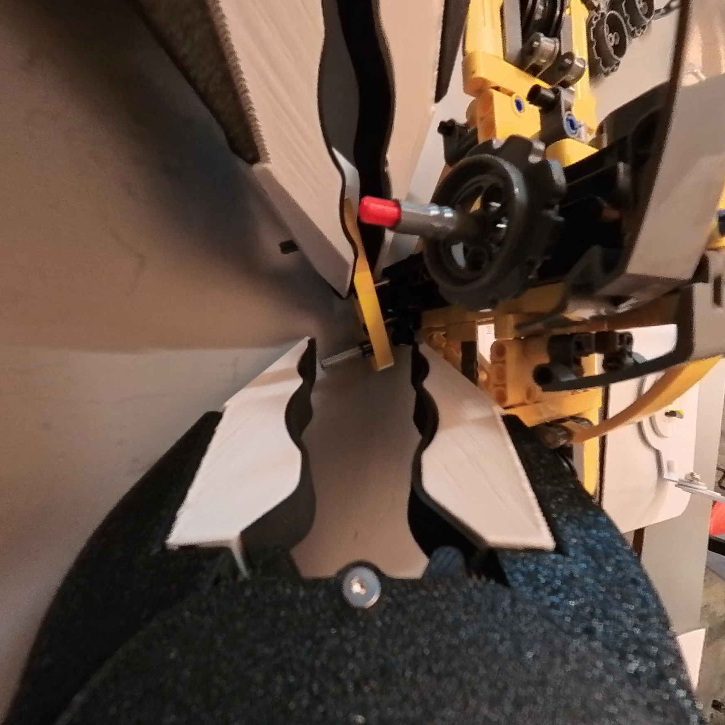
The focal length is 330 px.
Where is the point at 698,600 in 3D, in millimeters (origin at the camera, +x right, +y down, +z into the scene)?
(379, 269, 357)

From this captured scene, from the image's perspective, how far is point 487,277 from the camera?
0.252 ft

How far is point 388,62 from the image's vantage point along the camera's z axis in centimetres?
9.2

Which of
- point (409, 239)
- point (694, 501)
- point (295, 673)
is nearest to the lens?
point (295, 673)

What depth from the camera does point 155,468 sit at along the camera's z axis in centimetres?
7.8

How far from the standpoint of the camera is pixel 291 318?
153 millimetres

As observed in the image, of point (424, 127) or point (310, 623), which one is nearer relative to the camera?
point (310, 623)

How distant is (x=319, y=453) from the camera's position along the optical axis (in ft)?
0.52

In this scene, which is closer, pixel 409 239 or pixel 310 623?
pixel 310 623

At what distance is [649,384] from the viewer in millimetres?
284

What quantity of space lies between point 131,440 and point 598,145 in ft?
0.62

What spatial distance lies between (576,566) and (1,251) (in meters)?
0.18

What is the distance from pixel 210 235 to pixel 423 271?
8.7 cm

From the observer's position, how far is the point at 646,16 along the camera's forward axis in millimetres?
265

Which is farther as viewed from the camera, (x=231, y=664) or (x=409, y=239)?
(x=409, y=239)

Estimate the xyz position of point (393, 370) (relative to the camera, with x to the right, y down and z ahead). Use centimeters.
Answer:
(1.7, 0.5, 17.7)

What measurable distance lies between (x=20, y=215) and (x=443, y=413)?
0.15 metres

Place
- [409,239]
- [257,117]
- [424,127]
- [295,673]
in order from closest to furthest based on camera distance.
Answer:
1. [295,673]
2. [257,117]
3. [424,127]
4. [409,239]

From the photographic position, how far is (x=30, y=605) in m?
0.11

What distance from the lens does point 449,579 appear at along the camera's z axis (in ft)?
0.17

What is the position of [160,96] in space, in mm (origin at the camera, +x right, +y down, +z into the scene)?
(-76, -100, 131)

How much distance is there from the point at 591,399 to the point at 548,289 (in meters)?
0.07

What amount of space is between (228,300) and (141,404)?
5.2 cm
